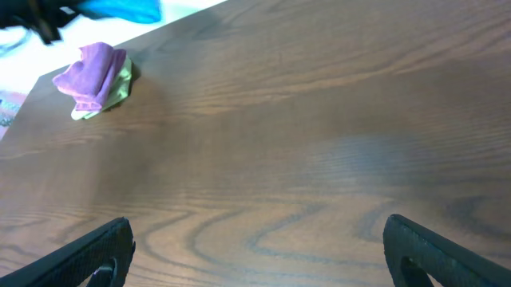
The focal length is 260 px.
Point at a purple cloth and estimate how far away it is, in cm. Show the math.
Pixel: (85, 80)
Edge pixels: (75, 99), (101, 42)
Size in the image = √((101 - 75)² + (99 - 42)²) = 63 px
True size ≈ 14.5 cm
Distance = focal length × true size / size in the image = 260 × 14.5 / 63 = 59.8 cm
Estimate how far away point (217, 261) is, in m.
0.34
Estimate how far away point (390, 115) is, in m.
0.34
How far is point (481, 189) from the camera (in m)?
0.26
